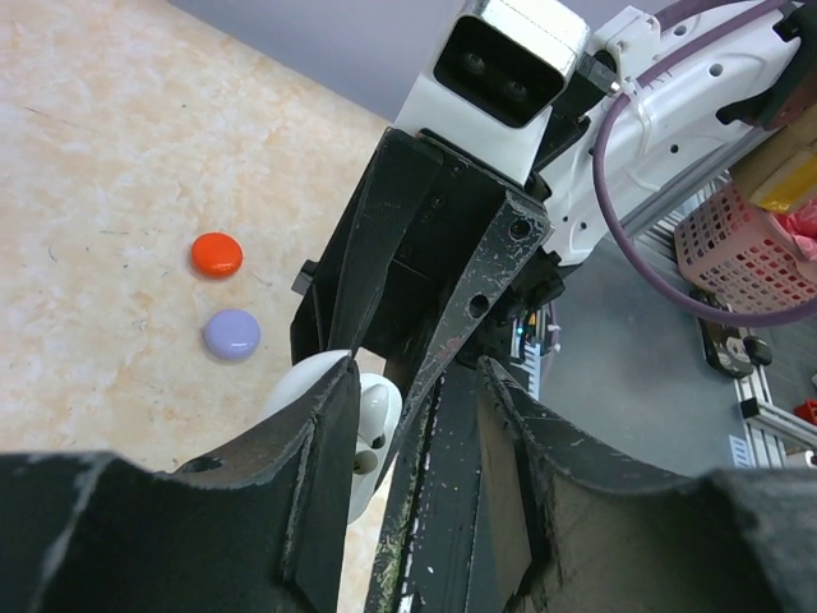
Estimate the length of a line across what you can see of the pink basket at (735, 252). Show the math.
Real size ≈ 15.2 cm
Opposite edges: (716, 291), (780, 227)
Size in pixels = √((780 − 716)² + (291 − 227)²) = 91 px
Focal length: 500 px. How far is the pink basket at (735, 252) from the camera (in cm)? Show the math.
Depth = focal length × real size / size in pixels = 500 × 15.2 / 91 = 83.5 cm
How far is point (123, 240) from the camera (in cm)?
47.5
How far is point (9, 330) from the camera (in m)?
0.397
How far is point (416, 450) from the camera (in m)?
0.509
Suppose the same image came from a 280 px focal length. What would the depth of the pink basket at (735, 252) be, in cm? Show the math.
Depth = focal length × real size / size in pixels = 280 × 15.2 / 91 = 46.8 cm
